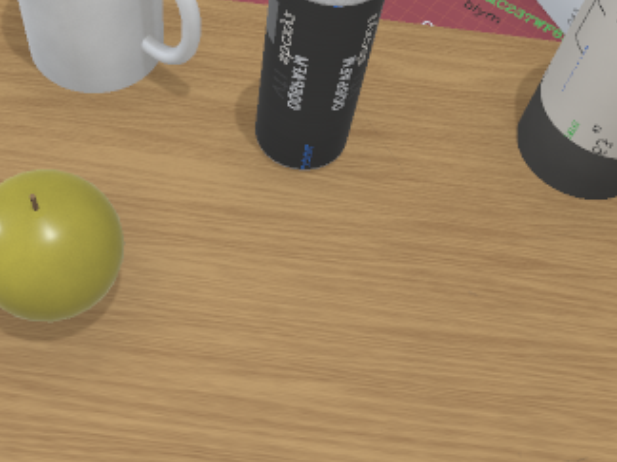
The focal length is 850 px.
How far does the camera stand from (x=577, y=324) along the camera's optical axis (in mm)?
450

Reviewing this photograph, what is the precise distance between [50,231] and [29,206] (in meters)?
0.016

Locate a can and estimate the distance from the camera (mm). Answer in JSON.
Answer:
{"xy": [318, 38], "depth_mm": 384}

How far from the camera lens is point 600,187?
0.480 m

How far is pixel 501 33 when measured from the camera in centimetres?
55.0

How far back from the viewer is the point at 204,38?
51.9 centimetres

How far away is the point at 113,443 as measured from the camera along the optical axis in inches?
15.27

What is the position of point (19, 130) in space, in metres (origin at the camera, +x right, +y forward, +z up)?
(-0.163, 0.469, 0.057)

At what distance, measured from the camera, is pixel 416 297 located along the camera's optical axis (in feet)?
1.464

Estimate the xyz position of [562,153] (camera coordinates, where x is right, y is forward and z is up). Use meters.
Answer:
(0.137, 0.470, 0.042)

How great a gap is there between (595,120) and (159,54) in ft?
0.771

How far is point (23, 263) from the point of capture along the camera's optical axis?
363mm

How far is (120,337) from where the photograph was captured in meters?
0.415
